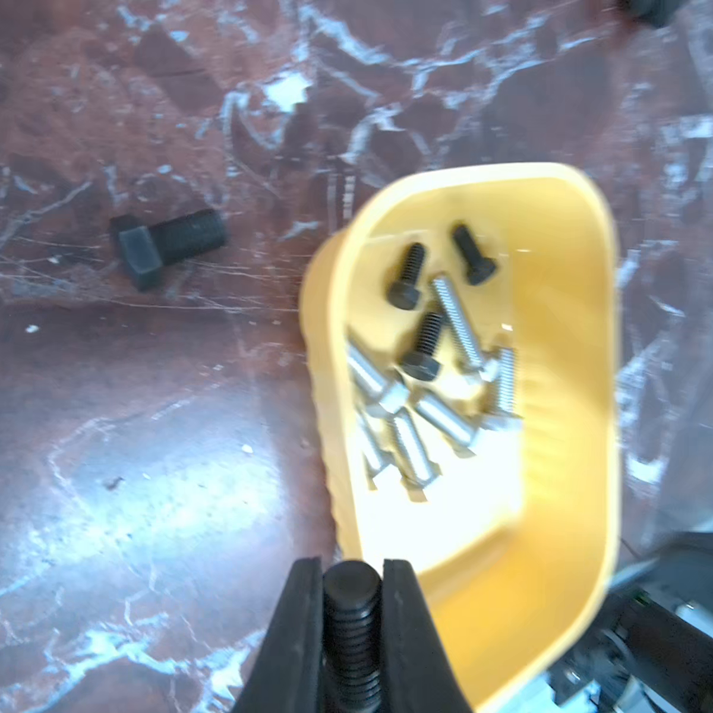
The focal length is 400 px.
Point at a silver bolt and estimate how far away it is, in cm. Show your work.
Pixel: (445, 290)
Edges: (440, 274), (477, 371)
Span in pixels = sqrt((477 - 440)^2 + (371 - 274)^2) = 104 px
Actual span ≈ 5.9 cm
Depth = focal length * actual span / span in pixels = 400 * 5.9 / 104 = 22.7 cm
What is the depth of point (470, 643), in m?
0.234
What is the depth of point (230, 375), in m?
0.188
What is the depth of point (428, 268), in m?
0.228
